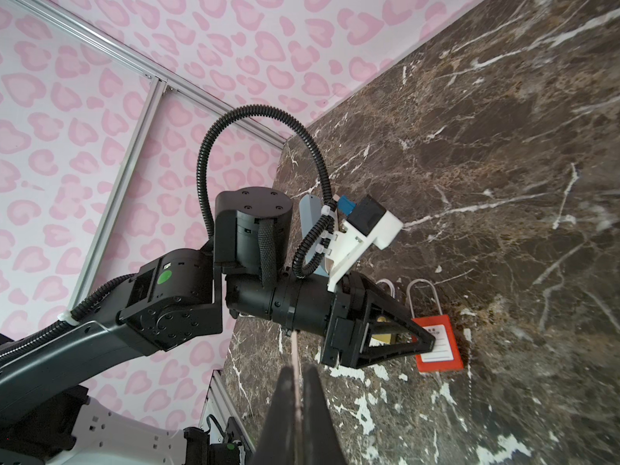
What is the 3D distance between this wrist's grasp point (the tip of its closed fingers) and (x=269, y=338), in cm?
51.3

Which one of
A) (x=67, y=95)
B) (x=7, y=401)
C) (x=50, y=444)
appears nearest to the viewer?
(x=7, y=401)

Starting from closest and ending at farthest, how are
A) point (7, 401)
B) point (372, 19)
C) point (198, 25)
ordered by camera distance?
point (7, 401), point (372, 19), point (198, 25)

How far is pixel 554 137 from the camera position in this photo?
25.1 cm

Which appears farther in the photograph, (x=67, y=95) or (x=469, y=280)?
(x=67, y=95)

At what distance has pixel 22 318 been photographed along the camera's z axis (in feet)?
1.875

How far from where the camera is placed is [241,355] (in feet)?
2.180

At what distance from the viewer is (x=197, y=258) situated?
0.260m

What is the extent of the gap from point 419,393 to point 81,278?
742 millimetres

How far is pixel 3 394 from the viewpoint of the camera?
21.7 cm

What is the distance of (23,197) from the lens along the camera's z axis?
57.6cm

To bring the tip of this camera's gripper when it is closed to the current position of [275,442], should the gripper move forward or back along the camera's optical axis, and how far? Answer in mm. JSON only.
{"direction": "back", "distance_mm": 33}

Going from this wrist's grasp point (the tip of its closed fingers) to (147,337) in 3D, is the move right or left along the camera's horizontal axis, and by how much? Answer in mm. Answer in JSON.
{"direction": "left", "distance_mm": 140}

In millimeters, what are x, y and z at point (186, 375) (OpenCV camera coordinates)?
(-369, 397, 753)

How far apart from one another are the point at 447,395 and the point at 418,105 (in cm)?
35.8

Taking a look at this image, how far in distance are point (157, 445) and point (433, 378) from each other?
0.413m

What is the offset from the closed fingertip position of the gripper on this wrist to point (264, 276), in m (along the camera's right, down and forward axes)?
(-0.037, -0.013, 0.144)

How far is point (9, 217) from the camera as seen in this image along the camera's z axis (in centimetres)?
56.2

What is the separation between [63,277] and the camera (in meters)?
0.611

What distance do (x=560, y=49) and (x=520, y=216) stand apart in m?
0.162

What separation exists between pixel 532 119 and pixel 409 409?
0.304 meters

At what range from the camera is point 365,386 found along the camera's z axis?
33.6 cm

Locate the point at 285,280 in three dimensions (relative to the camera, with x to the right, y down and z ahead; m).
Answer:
(-0.024, 0.044, 0.253)

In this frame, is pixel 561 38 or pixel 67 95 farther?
pixel 67 95

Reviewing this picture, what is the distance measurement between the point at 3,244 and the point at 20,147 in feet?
0.703

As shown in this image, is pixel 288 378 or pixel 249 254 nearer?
pixel 288 378

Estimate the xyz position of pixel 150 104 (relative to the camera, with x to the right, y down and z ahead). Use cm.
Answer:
(-43.8, -32.7, 68.9)
